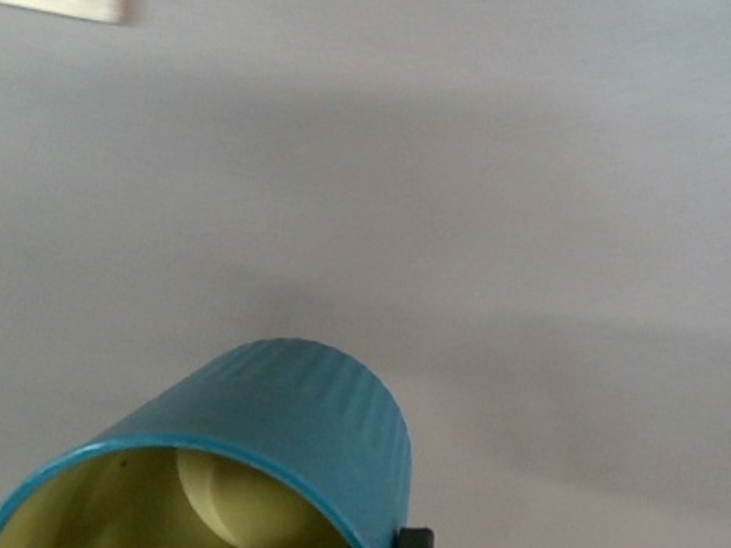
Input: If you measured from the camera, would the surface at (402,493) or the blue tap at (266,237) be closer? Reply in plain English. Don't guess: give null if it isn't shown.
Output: null
